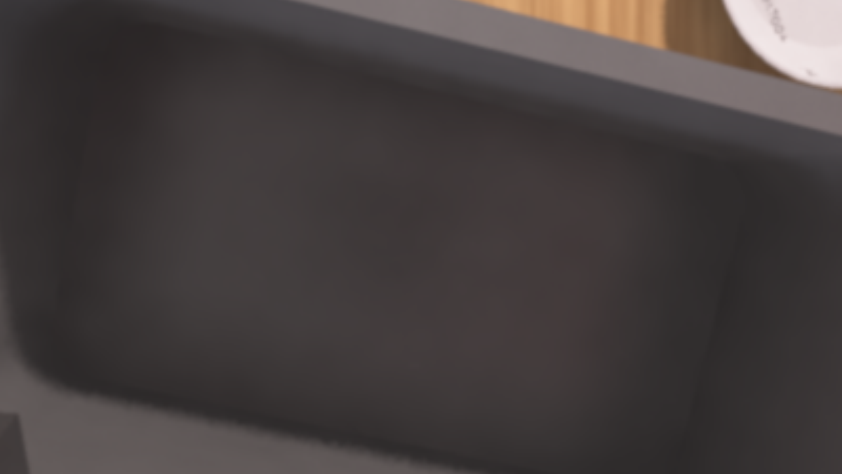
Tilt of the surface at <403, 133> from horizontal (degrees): 0
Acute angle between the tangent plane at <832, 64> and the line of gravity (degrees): 43
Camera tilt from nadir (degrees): 4
